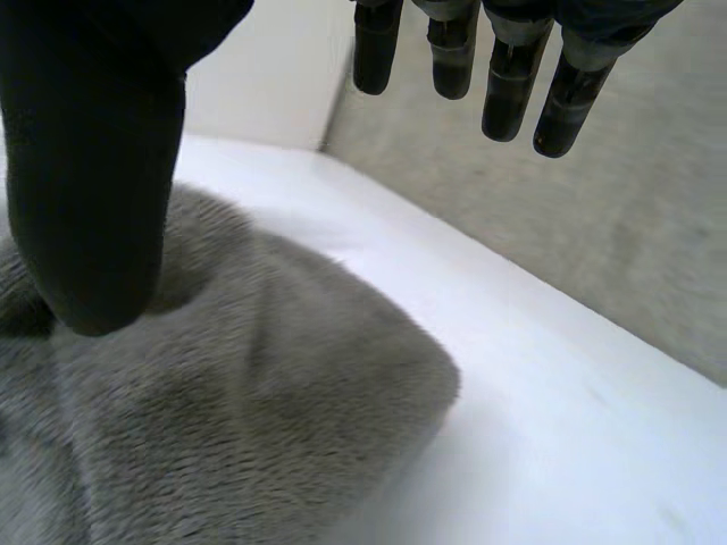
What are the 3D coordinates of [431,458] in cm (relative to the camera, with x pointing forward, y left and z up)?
(26.1, -4.2, -11.1)

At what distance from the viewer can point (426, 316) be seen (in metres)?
0.420

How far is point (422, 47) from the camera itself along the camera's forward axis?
30.75 inches

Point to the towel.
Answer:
(228, 421)

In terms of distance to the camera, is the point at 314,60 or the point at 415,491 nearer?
the point at 415,491

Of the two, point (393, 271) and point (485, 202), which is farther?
point (485, 202)

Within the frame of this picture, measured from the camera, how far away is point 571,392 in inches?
15.30

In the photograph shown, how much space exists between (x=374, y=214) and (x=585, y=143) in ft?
1.023

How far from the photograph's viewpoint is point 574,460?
0.305 metres

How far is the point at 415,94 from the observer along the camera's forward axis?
79.8 cm

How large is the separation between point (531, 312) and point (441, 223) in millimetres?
280

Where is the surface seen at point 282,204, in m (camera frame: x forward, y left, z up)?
(0.564, 0.097, 0.080)

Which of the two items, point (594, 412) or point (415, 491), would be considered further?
point (594, 412)

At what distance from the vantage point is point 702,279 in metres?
0.545

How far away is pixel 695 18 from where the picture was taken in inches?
20.82

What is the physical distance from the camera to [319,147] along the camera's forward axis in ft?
3.097

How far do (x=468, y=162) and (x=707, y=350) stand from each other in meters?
0.419

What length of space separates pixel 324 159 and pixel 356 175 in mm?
82
